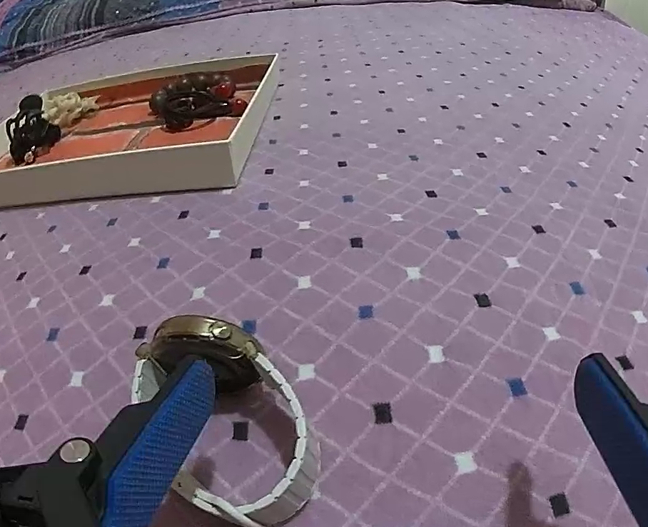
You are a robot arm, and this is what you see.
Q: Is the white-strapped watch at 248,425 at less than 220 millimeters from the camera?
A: yes
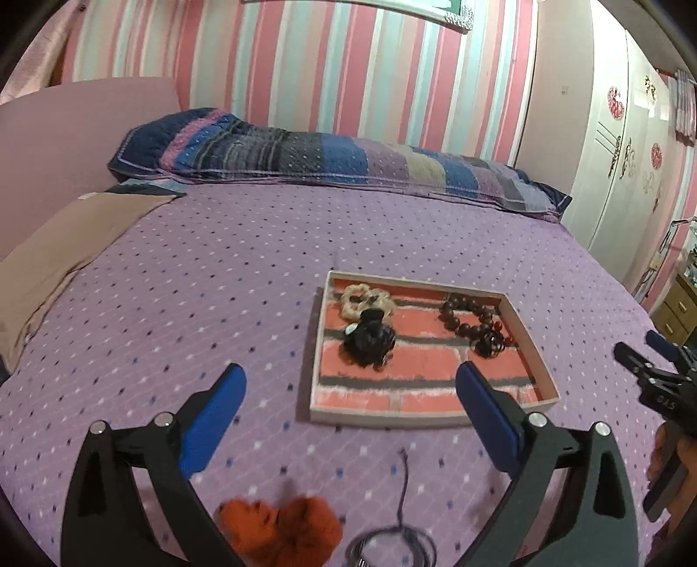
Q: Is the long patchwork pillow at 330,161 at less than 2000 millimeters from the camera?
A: yes
